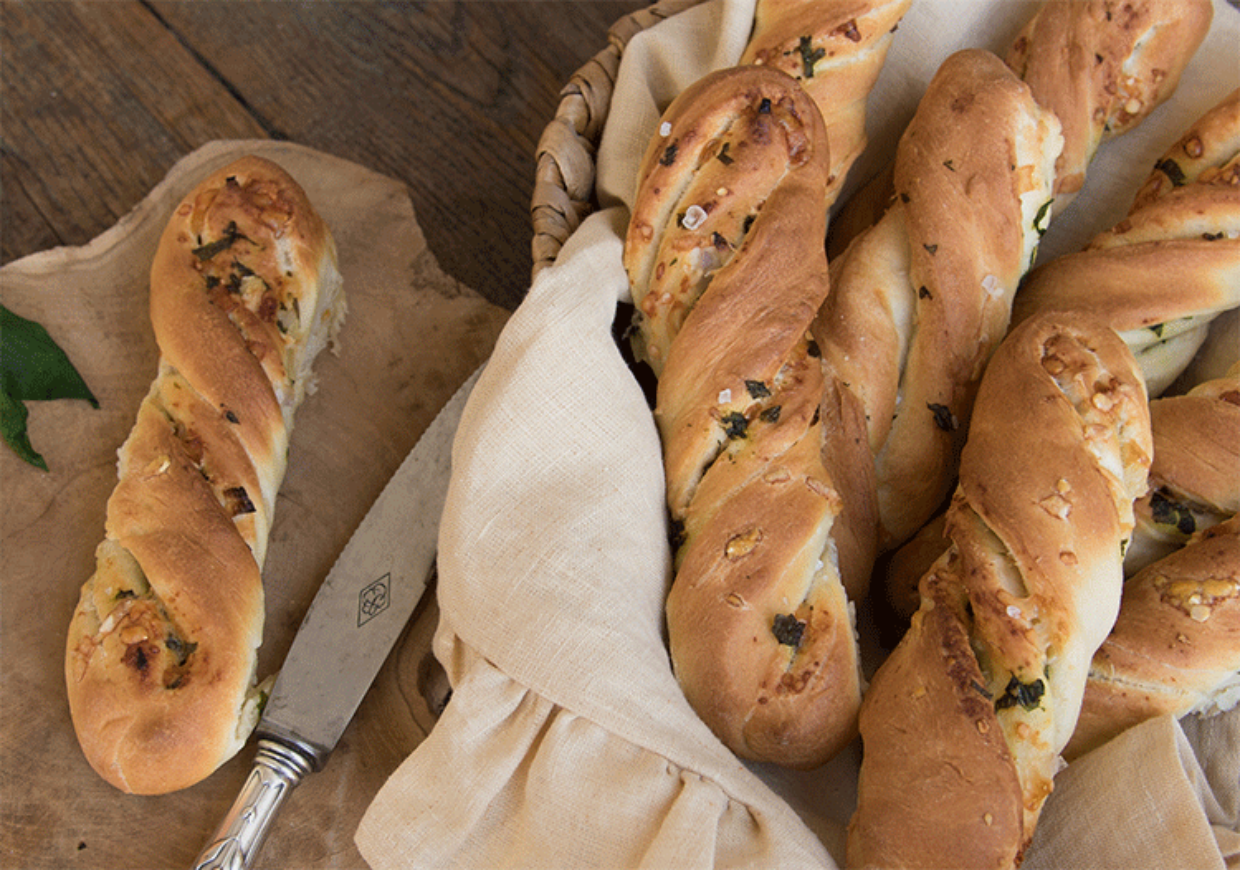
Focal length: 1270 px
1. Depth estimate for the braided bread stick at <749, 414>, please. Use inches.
Depth: 14.1 in.
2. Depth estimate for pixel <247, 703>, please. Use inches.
Depth: 15.2 in.
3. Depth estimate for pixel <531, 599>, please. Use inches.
Depth: 13.6 in.
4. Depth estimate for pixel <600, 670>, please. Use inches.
Depth: 13.2 in.
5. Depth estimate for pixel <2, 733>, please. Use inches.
Depth: 15.7 in.
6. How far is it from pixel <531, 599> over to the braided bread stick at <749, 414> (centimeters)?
I'd say 8.0 cm.
